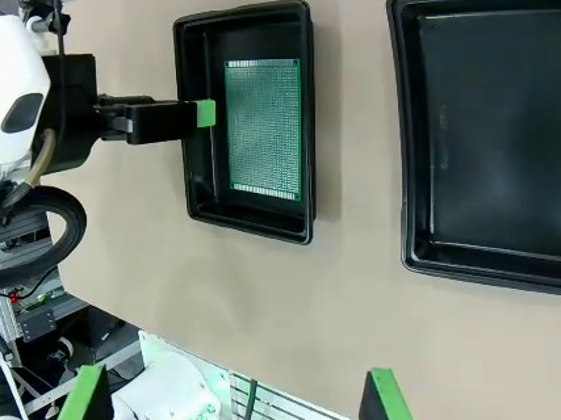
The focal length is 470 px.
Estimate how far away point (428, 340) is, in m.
0.355
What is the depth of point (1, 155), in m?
0.269
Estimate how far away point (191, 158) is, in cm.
43.0
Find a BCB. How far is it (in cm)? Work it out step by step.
Location: (263, 129)
Endpoints: (262, 59), (266, 194)
Span in the image = sqrt((266 - 262)**2 + (194 - 59)**2) = 135 px
Real span ~ 12.0 cm
Depth = focal length * real span / span in the image = 470 * 12.0 / 135 = 41.8 cm
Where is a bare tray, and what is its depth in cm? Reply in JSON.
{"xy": [499, 116], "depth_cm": 26.6}
